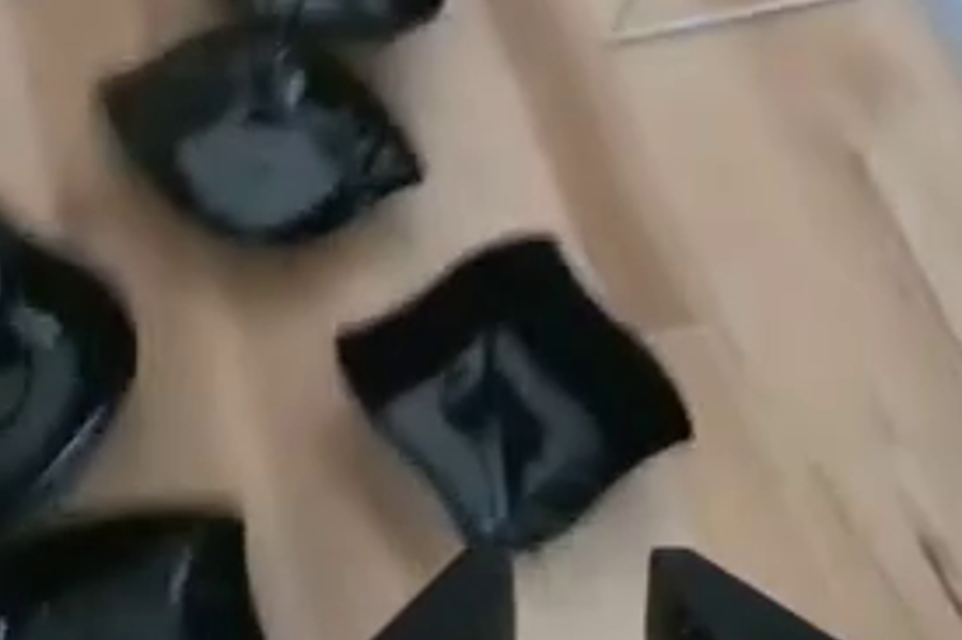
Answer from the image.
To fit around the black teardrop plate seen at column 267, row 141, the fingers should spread 8 cm.
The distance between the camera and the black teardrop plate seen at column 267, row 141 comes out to 37 cm.
